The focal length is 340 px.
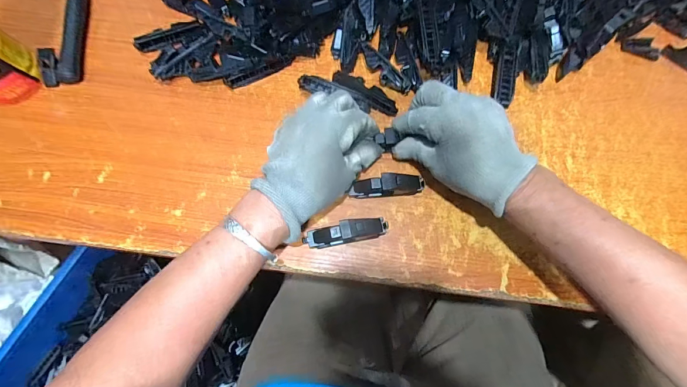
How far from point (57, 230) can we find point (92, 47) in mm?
223

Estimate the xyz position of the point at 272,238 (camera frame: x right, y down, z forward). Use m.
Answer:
(-0.060, 0.038, 0.286)

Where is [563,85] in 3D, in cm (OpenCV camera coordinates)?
(25.3, -12.4, 38.7)

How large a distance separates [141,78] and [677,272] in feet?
1.715

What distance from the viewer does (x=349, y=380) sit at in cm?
37.5

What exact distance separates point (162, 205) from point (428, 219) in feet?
0.888

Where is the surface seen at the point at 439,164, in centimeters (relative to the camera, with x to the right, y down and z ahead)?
(8.7, -2.6, 30.5)

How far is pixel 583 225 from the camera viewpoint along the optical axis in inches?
10.03

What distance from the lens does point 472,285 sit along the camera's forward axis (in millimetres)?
321

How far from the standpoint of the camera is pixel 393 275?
324 mm

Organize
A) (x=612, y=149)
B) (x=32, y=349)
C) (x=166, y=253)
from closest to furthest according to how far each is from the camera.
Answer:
(x=166, y=253) → (x=612, y=149) → (x=32, y=349)

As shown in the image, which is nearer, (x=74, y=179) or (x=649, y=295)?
(x=649, y=295)

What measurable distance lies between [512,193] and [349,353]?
25.4 centimetres

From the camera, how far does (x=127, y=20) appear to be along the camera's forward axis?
410 mm

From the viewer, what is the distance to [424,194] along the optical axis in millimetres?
349

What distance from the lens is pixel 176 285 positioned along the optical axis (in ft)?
0.844

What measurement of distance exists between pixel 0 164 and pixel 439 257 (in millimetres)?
466

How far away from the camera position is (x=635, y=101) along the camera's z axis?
1.252 feet

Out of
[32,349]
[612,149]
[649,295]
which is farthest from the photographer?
[32,349]

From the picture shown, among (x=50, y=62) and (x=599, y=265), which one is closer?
(x=599, y=265)

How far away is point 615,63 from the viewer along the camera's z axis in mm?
397

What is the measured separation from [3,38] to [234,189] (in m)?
0.279
